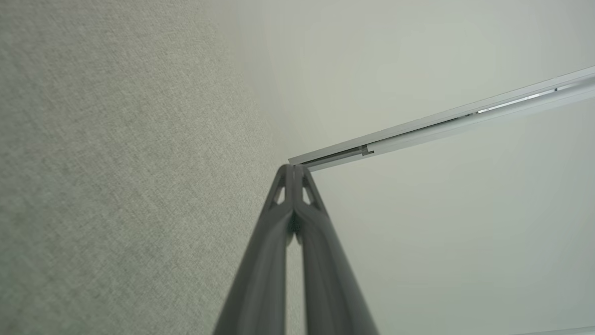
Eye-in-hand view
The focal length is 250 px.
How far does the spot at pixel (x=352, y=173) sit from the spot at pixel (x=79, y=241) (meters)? 0.716
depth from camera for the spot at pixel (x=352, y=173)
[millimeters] 780
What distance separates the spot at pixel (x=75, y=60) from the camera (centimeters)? 14.2
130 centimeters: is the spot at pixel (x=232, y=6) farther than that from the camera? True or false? False.
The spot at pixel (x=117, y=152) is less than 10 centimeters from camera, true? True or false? False.
